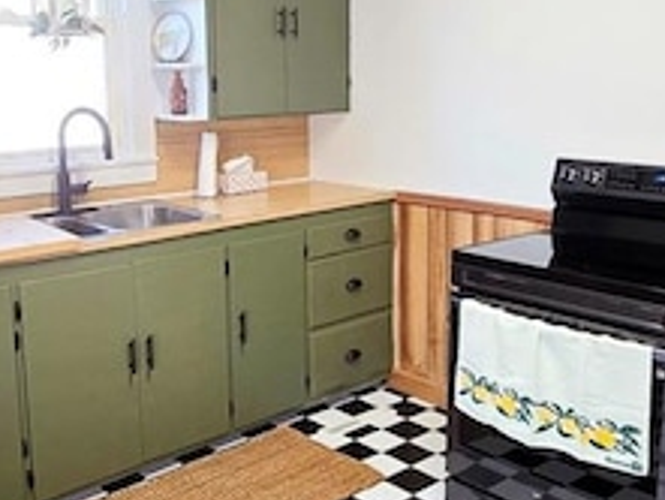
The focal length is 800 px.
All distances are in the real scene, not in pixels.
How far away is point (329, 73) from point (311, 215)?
0.75 m

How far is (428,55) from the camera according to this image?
130 inches

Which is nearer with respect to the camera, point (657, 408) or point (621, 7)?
point (657, 408)

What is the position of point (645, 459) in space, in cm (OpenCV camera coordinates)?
(79, 52, 203)

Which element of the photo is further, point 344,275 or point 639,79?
point 344,275

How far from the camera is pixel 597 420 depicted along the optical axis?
6.91ft

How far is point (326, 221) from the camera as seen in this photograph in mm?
3265

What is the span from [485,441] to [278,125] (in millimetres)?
1899

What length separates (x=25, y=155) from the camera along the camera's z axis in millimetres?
3020

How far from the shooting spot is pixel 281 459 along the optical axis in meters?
2.99

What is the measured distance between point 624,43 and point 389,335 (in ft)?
5.31

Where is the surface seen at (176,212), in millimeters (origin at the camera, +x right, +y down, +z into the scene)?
(-615, -158, 3150)

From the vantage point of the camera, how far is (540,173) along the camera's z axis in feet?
9.78

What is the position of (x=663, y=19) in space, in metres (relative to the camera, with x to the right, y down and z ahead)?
(1.09, -0.76, 2.55)

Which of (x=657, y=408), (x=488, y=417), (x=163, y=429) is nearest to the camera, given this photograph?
(x=657, y=408)

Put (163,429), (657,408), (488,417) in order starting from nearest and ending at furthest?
(657,408), (488,417), (163,429)

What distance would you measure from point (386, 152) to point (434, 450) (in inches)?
51.1

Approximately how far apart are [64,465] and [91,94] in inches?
55.6

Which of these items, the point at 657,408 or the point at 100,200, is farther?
the point at 100,200

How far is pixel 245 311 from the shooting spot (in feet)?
10.0

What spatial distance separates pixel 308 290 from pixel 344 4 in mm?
1322

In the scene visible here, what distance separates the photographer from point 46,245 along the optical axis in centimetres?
251

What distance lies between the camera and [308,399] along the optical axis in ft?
11.0
